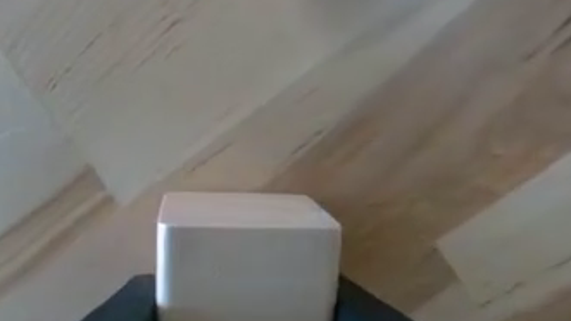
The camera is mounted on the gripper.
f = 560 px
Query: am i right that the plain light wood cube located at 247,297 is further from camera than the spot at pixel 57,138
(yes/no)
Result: no
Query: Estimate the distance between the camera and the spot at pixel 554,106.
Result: Depth: 12.3 centimetres.
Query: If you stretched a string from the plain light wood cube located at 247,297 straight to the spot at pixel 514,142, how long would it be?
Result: About 6.7 centimetres apart.
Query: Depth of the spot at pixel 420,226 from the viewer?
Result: Maybe 12.1 centimetres.
